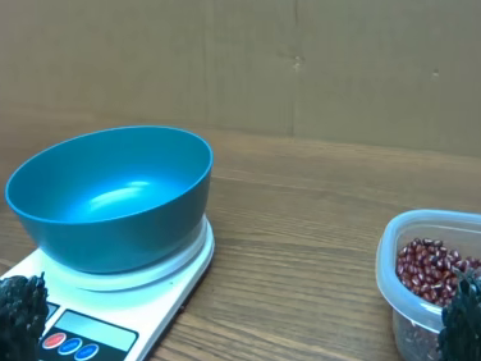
Teleop check: in the wrist view, should I jog up or down to line up with the white square scale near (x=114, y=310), and how far? Reply in plain English. Answer: On the wrist cam picture, the white square scale is away from where the fingers aim, vertically, by 6.7 inches down.
In a straight line, how far is the bowl near (x=108, y=193) from the fingertips? Reply in plain English. Answer: The distance from the fingertips to the bowl near (x=108, y=193) is 14.0 inches.
How far must the jaws travel forward to reach the level of the white square scale? Reply in plain English. Answer: The gripper's remaining advance to be level with the white square scale is 6.3 inches.
